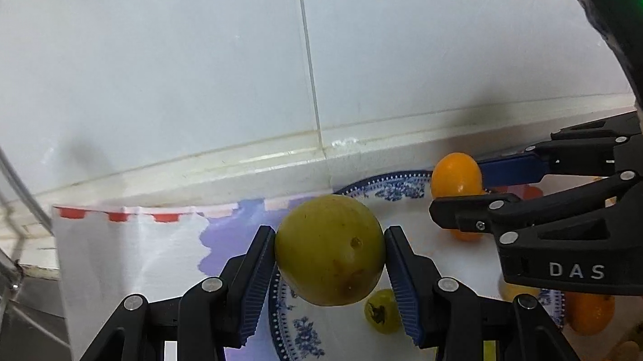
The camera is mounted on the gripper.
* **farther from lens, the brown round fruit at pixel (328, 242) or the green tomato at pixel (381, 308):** The green tomato.
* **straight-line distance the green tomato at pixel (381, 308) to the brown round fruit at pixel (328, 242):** 8.4 cm.
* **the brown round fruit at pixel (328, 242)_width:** 4.3 cm.
